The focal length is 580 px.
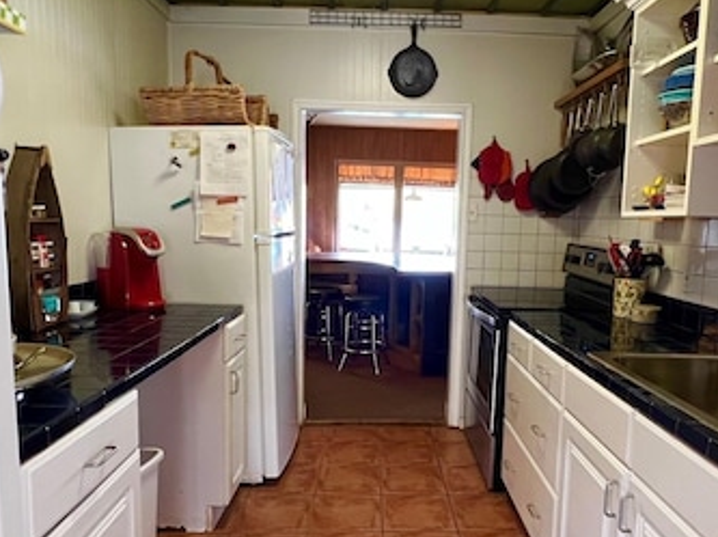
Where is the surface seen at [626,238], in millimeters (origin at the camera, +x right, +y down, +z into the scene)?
(1317, -144, 2757)

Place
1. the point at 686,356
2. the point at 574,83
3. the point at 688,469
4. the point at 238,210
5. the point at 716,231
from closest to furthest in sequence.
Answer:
the point at 688,469 < the point at 686,356 < the point at 716,231 < the point at 238,210 < the point at 574,83

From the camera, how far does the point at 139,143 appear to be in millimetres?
2576

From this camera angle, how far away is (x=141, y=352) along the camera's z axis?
166cm

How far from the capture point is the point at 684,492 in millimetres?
1097

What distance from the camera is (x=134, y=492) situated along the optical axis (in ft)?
4.58

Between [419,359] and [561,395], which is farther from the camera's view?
[419,359]

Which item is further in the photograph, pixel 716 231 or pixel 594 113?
pixel 594 113

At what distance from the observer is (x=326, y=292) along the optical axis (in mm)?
5086

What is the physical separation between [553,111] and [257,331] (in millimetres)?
2129

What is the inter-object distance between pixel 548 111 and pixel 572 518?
2.42m

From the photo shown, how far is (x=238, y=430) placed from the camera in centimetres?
257

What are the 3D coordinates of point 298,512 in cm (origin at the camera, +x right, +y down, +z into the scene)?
(-25, 107, 250)

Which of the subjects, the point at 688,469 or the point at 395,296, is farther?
the point at 395,296

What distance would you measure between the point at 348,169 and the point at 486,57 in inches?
159

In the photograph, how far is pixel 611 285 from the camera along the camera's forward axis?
8.10ft

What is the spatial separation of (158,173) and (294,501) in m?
1.57

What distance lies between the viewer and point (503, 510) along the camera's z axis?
2510mm

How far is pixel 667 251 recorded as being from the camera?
2364 mm

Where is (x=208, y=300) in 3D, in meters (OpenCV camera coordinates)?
(-0.66, 0.15, 2.62)

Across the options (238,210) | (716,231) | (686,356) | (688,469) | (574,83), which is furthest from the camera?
(574,83)

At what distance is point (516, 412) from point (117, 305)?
171cm

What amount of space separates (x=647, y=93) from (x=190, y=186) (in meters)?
1.89
